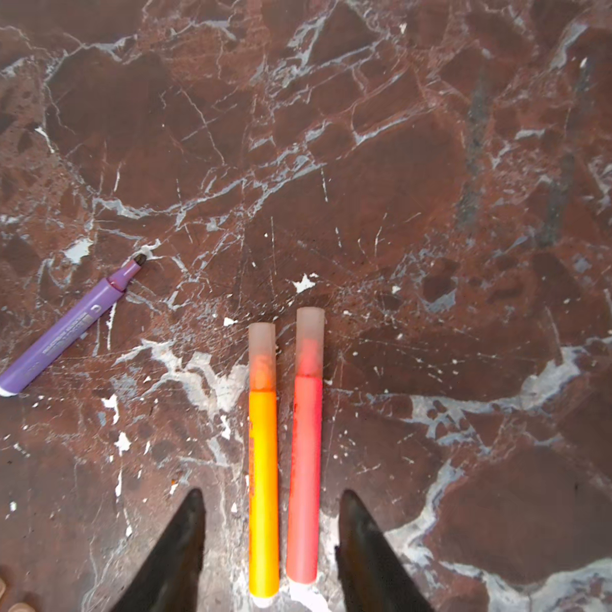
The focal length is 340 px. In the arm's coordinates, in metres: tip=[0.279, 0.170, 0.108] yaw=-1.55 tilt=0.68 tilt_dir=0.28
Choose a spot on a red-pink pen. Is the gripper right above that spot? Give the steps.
Red-pink pen: pixel (305, 465)
Going straight down, the gripper lands at: (298, 444)
Gap right in the picture ≈ 0.004 m
Gap up in the picture ≈ -0.010 m
Picture right, in the arm's axes = (cos(yaw), sin(yaw)) = (cos(-1.55), sin(-1.55)) = (0.021, -1.000)
Picture up, in the arm's axes = (-sin(yaw), cos(yaw)) = (1.000, 0.021)
Move = gap right × picture right + gap up × picture up = 0.004 × (0.021, -1.000) + (-0.010) × (1.000, 0.021) = (-0.010, -0.004) m
Goal = tip + move = (0.279, 0.170) + (-0.010, -0.004) = (0.269, 0.166) m
Distance to move = √((-0.010)² + (-0.004)²) = 0.011 m
Lined up (within 0.02 m)? 0.011 < 0.02, so yes
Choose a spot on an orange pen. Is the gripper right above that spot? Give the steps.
Orange pen: pixel (263, 477)
Going straight down, the gripper lands at: (298, 444)
Gap right in the picture ≈ -0.018 m
Gap up in the picture ≈ -0.017 m
Picture right, in the arm's axes = (cos(yaw), sin(yaw)) = (cos(-1.55), sin(-1.55)) = (0.021, -1.000)
Picture up, in the arm's axes = (-sin(yaw), cos(yaw)) = (1.000, 0.021)
Move = gap right × picture right + gap up × picture up = -0.018 × (0.021, -1.000) + (-0.017) × (1.000, 0.021) = (-0.017, 0.018) m
Goal = tip + move = (0.279, 0.170) + (-0.017, 0.018) = (0.262, 0.188) m
Distance to move = √((-0.017)² + 0.018²) = 0.025 m
Lined up (within 0.02 m)? 0.025 ≥ 0.02, so no
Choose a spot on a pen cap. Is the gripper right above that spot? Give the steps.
Pen cap: pixel (262, 350)
Going straight down, the gripper lands at: (298, 444)
Gap right in the picture ≈ -0.019 m
Gap up in the picture ≈ 0.046 m
Picture right, in the arm's axes = (cos(yaw), sin(yaw)) = (cos(-1.55), sin(-1.55)) = (0.021, -1.000)
Picture up, in the arm's axes = (-sin(yaw), cos(yaw)) = (1.000, 0.021)
Move = gap right × picture right + gap up × picture up = -0.019 × (0.021, -1.000) + 0.046 × (1.000, 0.021) = (0.046, 0.020) m
Goal = tip + move = (0.279, 0.170) + (0.046, 0.020) = (0.325, 0.190) m
Distance to move = √(0.046² + 0.020²) = 0.050 m
Lined up (within 0.02 m)? 0.050 ≥ 0.02, so no
